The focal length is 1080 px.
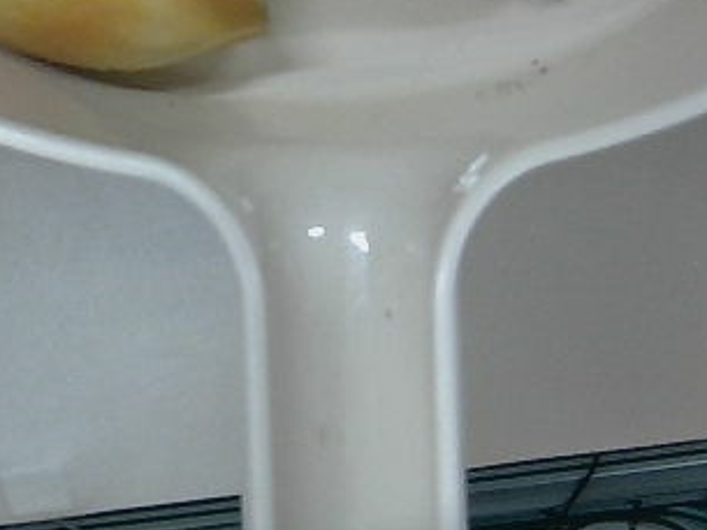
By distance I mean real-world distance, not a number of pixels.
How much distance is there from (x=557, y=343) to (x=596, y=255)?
4.3 centimetres

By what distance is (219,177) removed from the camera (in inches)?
5.77

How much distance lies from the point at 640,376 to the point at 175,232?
0.694ft

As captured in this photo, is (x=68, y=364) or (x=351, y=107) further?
(x=68, y=364)

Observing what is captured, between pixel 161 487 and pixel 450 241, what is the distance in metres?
0.368

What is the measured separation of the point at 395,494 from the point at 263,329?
0.028 meters

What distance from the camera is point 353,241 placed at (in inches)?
5.84

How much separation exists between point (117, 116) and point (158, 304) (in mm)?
279

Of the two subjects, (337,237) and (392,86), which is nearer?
(337,237)

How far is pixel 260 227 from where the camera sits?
0.481ft

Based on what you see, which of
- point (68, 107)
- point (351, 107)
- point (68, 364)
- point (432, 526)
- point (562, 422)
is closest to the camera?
point (432, 526)

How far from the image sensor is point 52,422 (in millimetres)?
465

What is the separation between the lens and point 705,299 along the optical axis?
46.4 centimetres

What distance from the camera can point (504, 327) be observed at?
1.515 ft

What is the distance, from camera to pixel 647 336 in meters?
0.470

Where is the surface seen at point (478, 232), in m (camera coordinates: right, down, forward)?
(0.050, -0.013, 0.441)

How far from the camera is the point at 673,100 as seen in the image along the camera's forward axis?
0.155 meters

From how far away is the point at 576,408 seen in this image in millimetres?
484

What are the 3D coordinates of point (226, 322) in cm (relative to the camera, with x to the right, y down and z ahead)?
(-5.4, 2.4, 45.1)

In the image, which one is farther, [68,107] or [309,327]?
[68,107]

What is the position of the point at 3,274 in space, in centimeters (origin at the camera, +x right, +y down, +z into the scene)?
(-14.3, 0.4, 43.1)

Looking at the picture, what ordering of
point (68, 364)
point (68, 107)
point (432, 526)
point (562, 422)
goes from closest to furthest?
point (432, 526) → point (68, 107) → point (68, 364) → point (562, 422)

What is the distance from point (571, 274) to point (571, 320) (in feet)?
0.073
